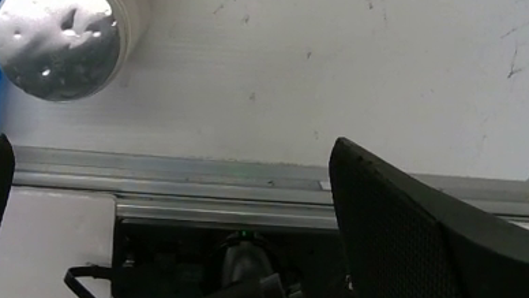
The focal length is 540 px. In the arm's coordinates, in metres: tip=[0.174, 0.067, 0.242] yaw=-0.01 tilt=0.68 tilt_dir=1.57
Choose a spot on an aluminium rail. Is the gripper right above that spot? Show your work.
Aluminium rail: at (302, 195)
Going straight down, the gripper lands at: (186, 43)
Gap right in the picture ~ 0.088 m
Gap up in the picture ~ -0.116 m
Picture right, in the arm's axes = (cos(yaw), sin(yaw)) = (cos(-0.01), sin(-0.01)) = (1.000, -0.010)
Picture up, in the arm's axes = (-sin(yaw), cos(yaw)) = (0.010, 1.000)
Move = gap right * picture right + gap up * picture up = 0.088 * (1.000, -0.010) + (-0.116) * (0.010, 1.000) = (0.087, -0.117) m
Goal = tip + move = (0.174, 0.067) + (0.087, -0.117) = (0.261, -0.050) m
Distance to move = sqrt(0.087**2 + (-0.117)**2) = 0.146 m
Lined up (within 0.02 m)? 0.146 >= 0.02, so no
